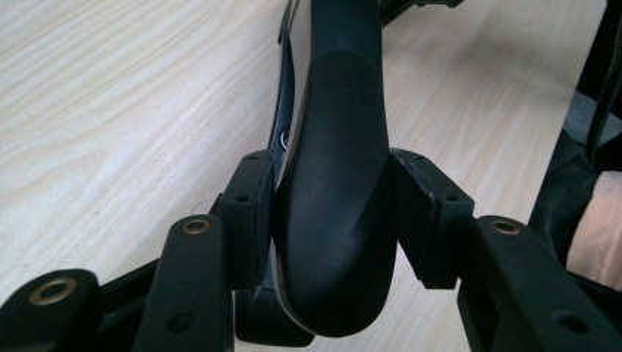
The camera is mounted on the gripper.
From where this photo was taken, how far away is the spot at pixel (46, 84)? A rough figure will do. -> roughly 18 centimeters
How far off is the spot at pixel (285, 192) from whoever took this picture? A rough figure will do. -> roughly 9 centimeters
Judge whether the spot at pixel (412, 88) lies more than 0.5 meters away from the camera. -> no
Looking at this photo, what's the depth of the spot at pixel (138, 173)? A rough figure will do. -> roughly 18 centimeters
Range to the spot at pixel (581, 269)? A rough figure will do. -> roughly 23 centimeters
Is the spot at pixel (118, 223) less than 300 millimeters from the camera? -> yes
